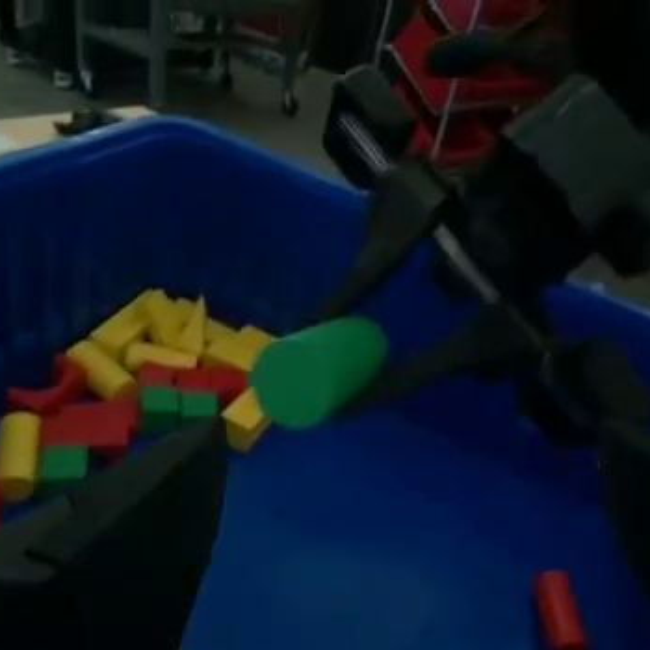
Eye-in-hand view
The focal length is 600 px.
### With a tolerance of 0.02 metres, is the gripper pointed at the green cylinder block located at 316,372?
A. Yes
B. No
B.

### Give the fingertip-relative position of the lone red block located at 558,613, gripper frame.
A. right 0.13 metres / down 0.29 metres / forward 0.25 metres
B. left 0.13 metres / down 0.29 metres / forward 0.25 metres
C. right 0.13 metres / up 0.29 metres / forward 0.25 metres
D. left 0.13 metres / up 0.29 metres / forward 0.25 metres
A.

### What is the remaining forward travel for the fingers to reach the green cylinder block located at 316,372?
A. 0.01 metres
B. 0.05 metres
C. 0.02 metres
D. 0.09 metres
D.

